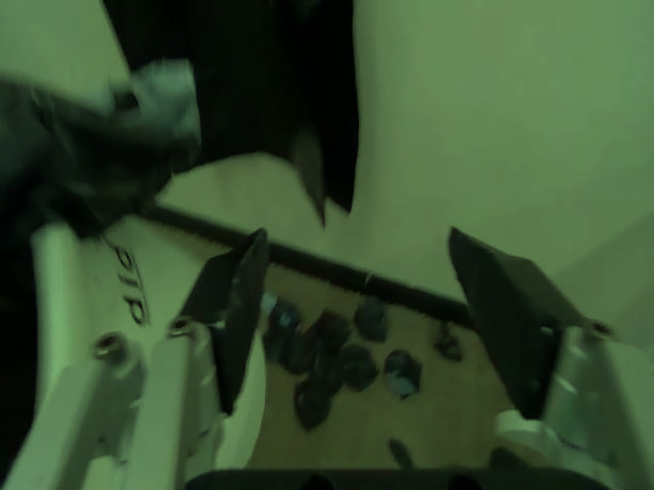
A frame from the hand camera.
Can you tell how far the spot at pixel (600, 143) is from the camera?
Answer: It's about 35.2cm away.
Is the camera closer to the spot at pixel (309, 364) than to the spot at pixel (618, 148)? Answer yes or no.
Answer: No.
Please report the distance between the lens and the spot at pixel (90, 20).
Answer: 48.1cm or so.
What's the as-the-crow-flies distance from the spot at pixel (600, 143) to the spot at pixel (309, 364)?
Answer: About 47.1cm, straight-line.
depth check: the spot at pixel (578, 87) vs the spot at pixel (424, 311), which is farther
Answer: Farther: the spot at pixel (424, 311)
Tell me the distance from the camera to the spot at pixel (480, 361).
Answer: Depth: 58.3cm.
